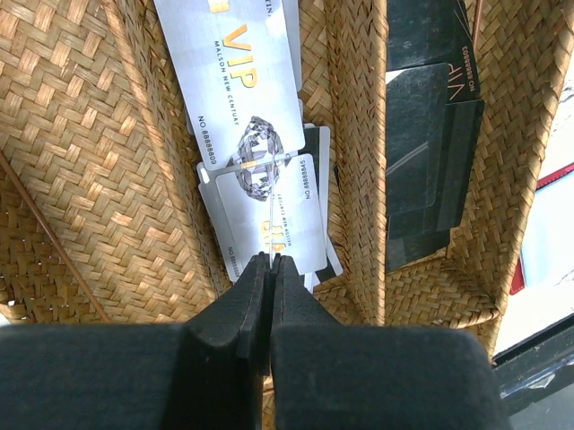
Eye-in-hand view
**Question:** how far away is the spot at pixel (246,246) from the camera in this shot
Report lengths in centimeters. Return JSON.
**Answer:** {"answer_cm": 21.6}

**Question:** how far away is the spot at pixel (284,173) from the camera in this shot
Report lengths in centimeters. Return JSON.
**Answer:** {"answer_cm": 19.4}

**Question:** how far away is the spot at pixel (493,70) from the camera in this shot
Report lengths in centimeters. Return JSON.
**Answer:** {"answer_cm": 18.6}

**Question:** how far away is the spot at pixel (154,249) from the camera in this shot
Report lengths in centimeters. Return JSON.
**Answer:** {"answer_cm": 21.6}

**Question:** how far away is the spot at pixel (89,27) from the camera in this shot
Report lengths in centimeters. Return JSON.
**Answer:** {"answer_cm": 15.2}

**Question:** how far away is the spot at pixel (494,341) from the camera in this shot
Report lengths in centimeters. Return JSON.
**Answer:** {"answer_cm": 23.8}

